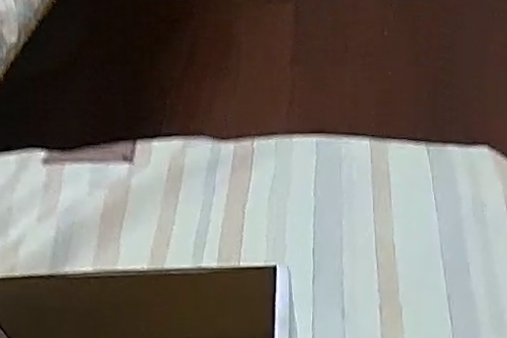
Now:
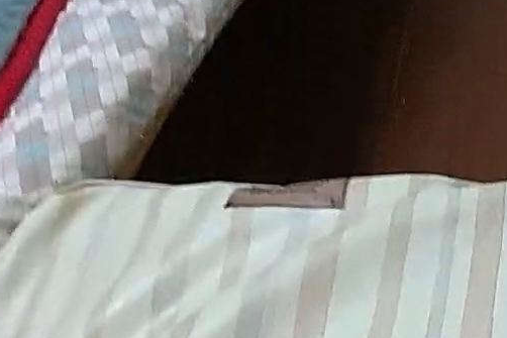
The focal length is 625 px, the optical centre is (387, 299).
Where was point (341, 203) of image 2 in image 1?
[131, 157]
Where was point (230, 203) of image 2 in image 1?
[45, 161]
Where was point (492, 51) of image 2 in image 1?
[262, 65]
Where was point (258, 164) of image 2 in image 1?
hidden
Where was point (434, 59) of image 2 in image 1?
[209, 71]
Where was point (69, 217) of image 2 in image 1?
out of view
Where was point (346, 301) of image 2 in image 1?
[136, 222]
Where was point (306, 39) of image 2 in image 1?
[94, 54]
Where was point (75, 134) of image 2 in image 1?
out of view
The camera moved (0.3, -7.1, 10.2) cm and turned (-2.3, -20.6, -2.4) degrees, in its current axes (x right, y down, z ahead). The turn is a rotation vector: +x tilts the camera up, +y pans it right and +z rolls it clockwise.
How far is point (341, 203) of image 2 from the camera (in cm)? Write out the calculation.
Same point in image 1: (131, 157)
Lens distortion: too large to triangulate
Estimated depth ≈ 35.0 cm
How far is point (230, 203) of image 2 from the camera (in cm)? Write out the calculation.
Same point in image 1: (45, 161)
Lens distortion: too large to triangulate
Estimated depth ≈ 36.6 cm
